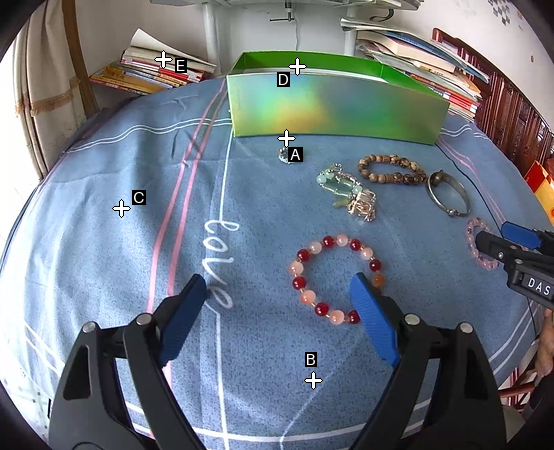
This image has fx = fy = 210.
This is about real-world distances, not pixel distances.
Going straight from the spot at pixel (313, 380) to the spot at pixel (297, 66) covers 427 millimetres.
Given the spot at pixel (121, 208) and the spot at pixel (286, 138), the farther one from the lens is the spot at pixel (286, 138).
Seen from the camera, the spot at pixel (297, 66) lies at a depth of 313 millimetres.
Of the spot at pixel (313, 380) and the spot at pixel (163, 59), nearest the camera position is the spot at pixel (313, 380).
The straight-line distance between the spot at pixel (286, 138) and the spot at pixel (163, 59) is 363 millimetres.
